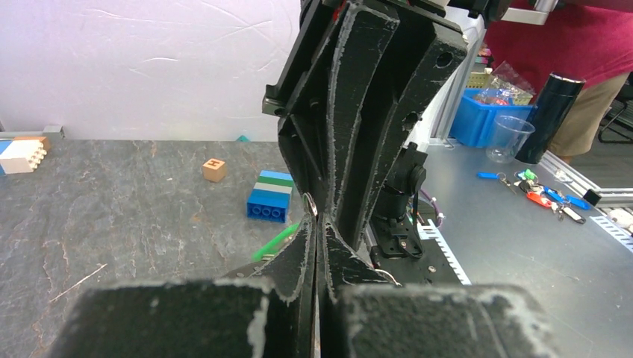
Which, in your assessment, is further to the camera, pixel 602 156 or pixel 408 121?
pixel 602 156

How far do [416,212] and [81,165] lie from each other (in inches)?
24.45

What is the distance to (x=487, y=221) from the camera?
0.586m

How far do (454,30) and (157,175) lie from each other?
22.81 inches

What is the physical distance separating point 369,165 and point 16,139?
73.0 centimetres

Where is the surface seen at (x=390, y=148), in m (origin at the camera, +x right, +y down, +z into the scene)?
(0.036, -0.016, 0.169)

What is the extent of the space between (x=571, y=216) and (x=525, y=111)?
271mm

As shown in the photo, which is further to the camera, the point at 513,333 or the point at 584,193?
the point at 584,193

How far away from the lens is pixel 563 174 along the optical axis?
2.461ft

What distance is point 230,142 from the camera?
0.722 meters

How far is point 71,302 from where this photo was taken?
380mm

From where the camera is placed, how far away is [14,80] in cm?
63.1

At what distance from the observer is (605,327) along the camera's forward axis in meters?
0.427

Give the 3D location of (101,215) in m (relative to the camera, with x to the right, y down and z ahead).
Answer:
(-0.342, 0.056, 0.498)

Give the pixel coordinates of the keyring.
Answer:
(309,202)

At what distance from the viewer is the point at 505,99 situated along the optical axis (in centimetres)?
80.7

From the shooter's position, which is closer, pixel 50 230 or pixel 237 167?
pixel 50 230

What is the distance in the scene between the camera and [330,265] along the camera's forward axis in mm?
87
